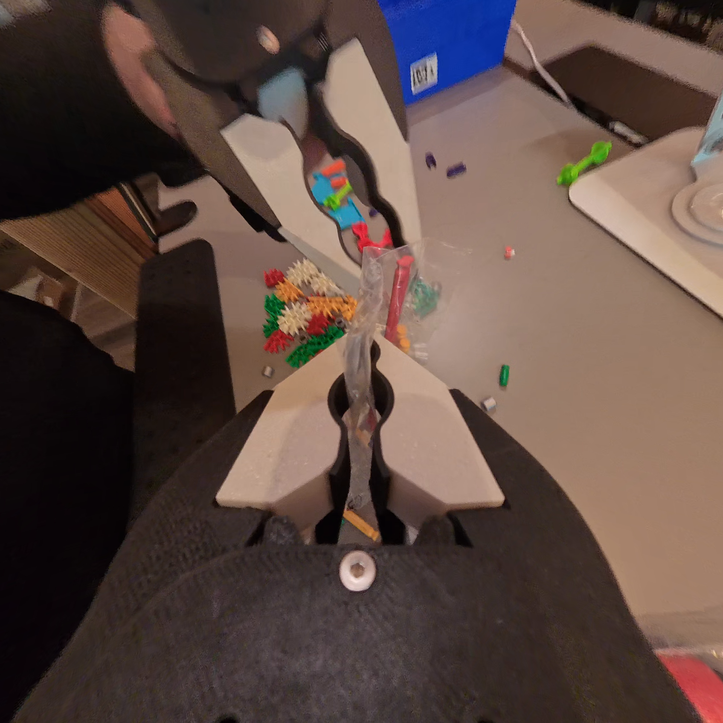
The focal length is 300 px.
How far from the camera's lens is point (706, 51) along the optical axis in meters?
0.375

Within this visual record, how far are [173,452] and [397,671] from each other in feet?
0.934

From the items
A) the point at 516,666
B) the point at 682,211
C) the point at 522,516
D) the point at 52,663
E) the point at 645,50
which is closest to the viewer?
the point at 516,666

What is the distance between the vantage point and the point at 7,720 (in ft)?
0.553

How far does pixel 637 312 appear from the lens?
0.830ft

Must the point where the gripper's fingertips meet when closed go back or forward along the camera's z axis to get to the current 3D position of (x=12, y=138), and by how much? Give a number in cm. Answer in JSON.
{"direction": "forward", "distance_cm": 5.1}

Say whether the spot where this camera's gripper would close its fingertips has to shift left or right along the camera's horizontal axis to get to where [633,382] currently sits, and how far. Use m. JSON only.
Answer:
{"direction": "right", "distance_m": 0.205}

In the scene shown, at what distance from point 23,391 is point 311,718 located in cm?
27.8

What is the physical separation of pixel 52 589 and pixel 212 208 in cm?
46.7

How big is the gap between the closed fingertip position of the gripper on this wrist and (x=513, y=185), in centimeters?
32.2

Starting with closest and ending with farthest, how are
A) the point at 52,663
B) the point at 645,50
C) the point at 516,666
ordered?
the point at 516,666 < the point at 52,663 < the point at 645,50

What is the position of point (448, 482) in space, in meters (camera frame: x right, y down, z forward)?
(0.019, 0.027, 0.068)

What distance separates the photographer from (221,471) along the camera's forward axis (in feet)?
0.228

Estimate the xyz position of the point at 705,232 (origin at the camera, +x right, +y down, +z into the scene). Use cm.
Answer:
(29.7, -11.1, 26.2)

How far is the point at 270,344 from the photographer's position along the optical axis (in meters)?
0.319

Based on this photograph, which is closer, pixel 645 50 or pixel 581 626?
pixel 581 626

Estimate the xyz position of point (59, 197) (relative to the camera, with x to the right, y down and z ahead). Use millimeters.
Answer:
(-249, -135, 250)

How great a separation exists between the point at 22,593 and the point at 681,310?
1.624ft

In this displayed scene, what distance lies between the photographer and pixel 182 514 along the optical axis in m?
0.061

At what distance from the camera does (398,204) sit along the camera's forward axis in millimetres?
147

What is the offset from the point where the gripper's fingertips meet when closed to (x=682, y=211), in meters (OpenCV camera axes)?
(0.291, -0.121, 0.123)

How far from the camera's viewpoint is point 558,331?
0.855 feet

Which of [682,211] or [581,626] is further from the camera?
[682,211]

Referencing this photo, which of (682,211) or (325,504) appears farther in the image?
(682,211)

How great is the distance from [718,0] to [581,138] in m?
1.657

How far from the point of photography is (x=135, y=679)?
1.53 inches

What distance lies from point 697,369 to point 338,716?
31.6 cm
